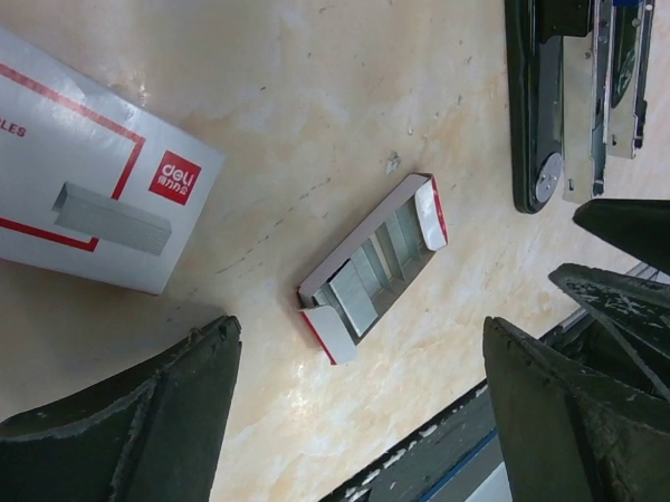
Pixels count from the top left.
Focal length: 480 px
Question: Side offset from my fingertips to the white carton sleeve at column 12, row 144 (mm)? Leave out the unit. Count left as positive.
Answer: 61

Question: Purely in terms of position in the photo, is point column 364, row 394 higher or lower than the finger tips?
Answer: lower

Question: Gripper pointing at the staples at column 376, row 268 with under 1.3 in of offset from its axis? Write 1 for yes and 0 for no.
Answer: 1

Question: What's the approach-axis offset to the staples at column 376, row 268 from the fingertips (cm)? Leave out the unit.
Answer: 3.8

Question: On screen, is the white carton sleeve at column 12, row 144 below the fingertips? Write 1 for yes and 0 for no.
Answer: 0

